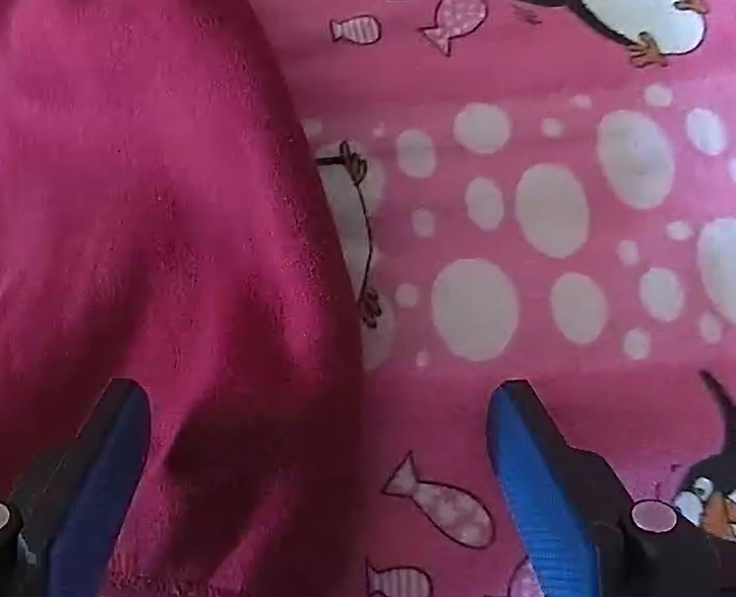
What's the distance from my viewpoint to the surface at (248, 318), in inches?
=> 5.1
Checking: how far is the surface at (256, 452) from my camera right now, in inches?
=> 4.8
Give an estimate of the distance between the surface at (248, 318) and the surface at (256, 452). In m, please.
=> 0.028
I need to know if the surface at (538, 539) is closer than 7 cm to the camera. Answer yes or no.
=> no
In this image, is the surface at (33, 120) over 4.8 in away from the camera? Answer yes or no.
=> yes
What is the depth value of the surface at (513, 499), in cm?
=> 10.4
